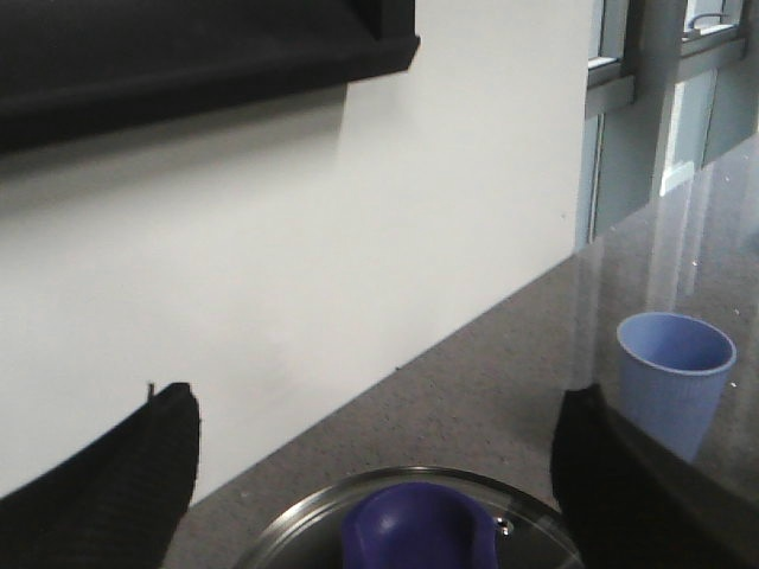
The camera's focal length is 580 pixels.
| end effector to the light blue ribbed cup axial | 26 cm. |
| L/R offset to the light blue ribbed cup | Right: 22 cm. |
